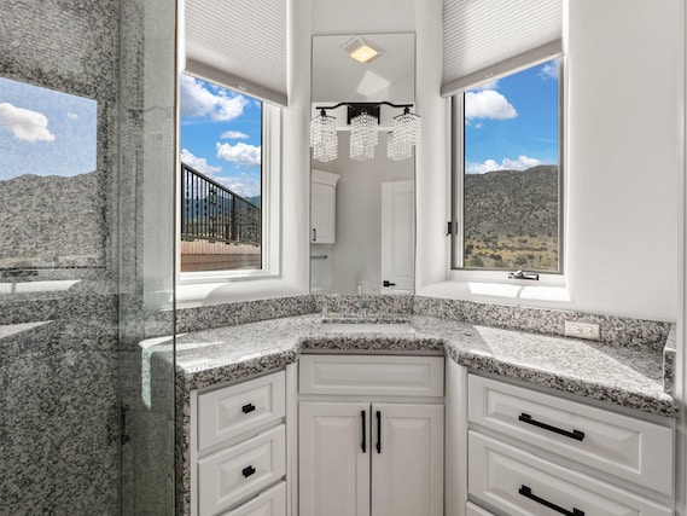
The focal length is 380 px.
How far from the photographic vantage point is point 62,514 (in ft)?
3.87

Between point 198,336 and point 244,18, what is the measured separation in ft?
5.08

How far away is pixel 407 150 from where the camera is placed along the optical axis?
6.81 feet

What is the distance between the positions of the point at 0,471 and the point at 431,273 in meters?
1.87

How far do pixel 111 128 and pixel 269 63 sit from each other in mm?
1034

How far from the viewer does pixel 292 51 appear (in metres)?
2.08

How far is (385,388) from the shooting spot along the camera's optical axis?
1474mm

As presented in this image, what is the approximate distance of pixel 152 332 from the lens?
3.83 feet

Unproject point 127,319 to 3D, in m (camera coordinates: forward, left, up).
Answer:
(1.26, 0.73, -0.21)

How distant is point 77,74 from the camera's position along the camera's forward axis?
118 cm

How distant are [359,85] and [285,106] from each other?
0.42 meters

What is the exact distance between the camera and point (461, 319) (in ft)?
6.29

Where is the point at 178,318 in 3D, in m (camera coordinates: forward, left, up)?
(1.59, 0.70, -0.25)

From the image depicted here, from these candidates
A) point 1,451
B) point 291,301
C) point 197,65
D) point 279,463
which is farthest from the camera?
point 291,301

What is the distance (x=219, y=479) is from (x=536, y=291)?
1.47 meters

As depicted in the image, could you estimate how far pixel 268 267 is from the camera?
2112 mm

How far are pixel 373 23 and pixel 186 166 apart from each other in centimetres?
128

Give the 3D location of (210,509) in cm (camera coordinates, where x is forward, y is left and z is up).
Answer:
(114, 40, -76)

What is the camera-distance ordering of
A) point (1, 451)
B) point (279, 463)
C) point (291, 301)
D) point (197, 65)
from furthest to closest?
point (291, 301), point (197, 65), point (279, 463), point (1, 451)

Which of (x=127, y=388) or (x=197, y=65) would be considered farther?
(x=197, y=65)

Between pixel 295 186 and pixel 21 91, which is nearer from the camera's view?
pixel 21 91

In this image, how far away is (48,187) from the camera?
1.12m
